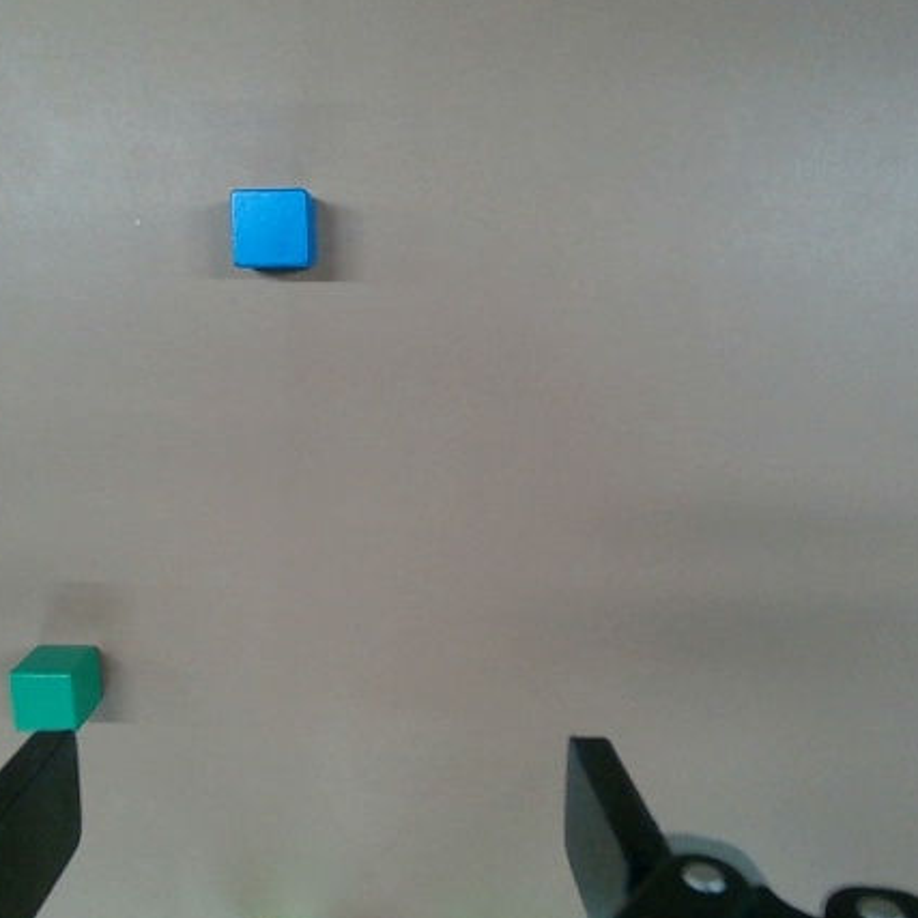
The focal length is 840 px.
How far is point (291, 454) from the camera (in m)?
0.621
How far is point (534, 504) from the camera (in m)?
0.621
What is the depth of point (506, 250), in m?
0.584
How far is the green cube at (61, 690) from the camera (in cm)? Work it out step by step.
Real span ≈ 6.7 cm
Edges: (9, 690), (102, 690)
Apparent span = 102 - 9 = 93 px
Distance = focal length * real span / apparent span = 840 * 6.7 / 93 = 60.5 cm
